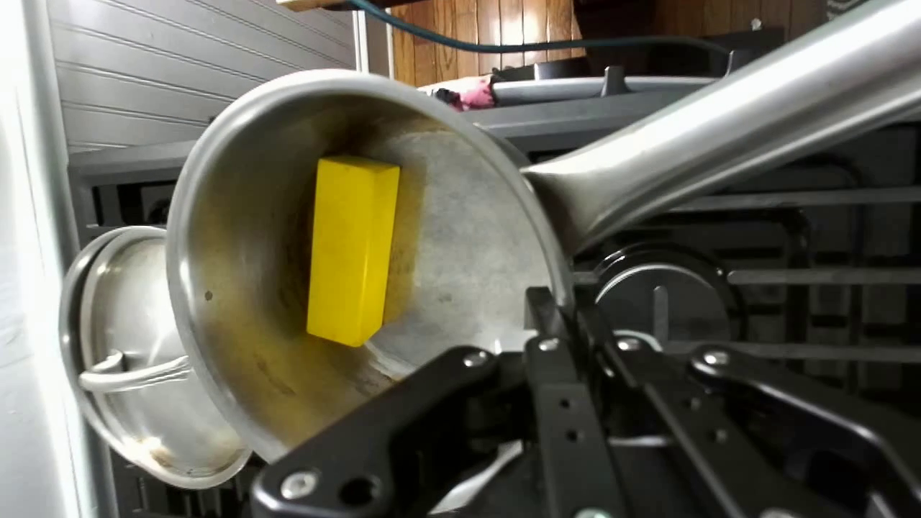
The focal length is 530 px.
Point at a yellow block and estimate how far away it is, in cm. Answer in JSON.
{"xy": [349, 252], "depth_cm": 21.8}
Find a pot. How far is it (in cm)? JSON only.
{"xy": [468, 223], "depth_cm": 21.6}
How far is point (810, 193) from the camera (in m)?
0.36
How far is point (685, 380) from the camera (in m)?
0.10
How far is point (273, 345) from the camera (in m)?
0.23
